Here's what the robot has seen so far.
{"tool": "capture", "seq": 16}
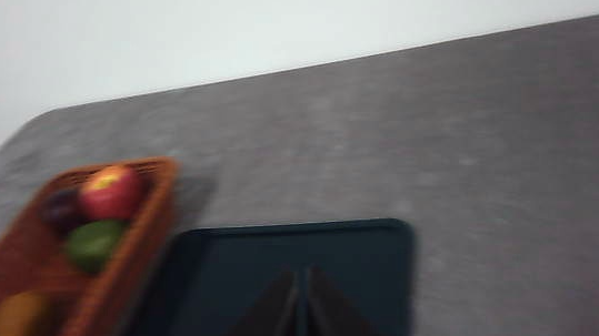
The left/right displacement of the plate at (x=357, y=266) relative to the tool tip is 52 mm right.
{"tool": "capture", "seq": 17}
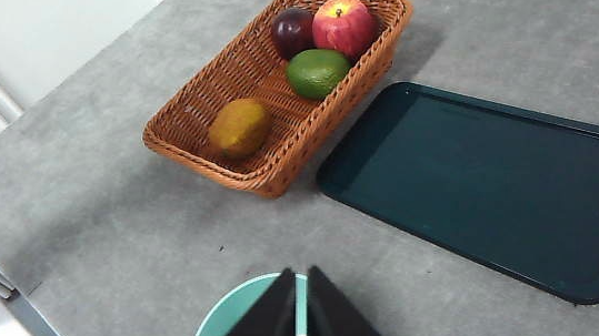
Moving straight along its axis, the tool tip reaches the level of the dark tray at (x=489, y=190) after 288 mm.
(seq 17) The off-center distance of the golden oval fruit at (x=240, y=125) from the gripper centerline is 60 mm left.
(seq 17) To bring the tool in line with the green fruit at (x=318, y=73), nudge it right.
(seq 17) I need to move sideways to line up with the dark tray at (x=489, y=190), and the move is 163 mm right.
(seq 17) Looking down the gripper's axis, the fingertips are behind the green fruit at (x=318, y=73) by 414 mm.
